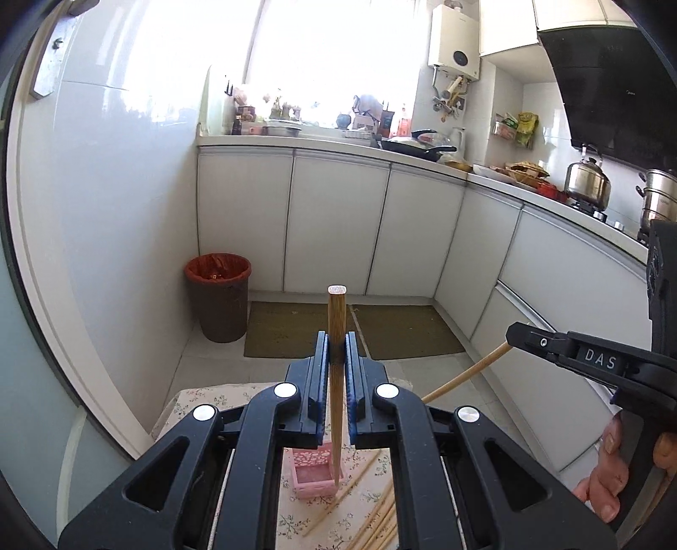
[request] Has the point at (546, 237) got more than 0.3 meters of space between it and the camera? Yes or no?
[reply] Yes
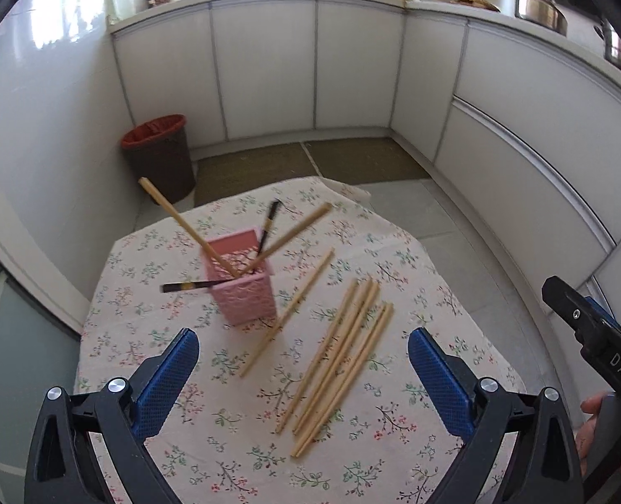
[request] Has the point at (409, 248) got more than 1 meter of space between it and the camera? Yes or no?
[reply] No
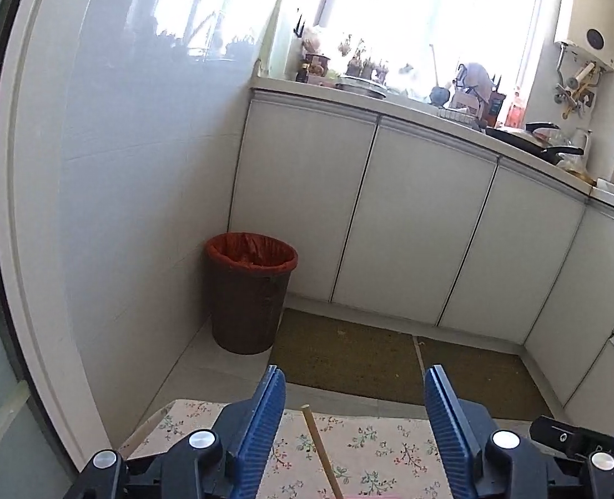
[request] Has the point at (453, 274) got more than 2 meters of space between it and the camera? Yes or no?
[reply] No
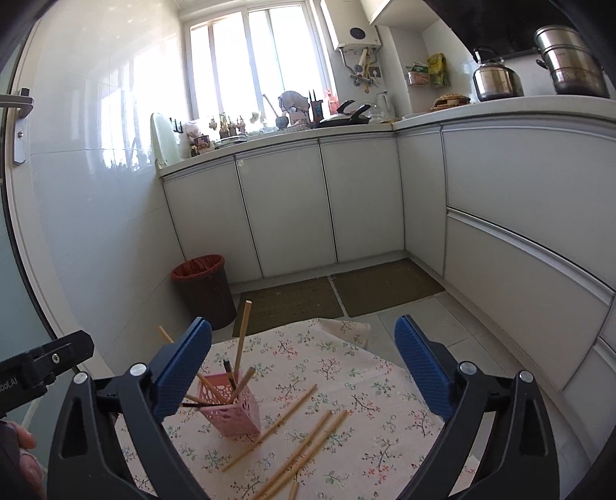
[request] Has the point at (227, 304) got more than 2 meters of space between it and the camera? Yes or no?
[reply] No
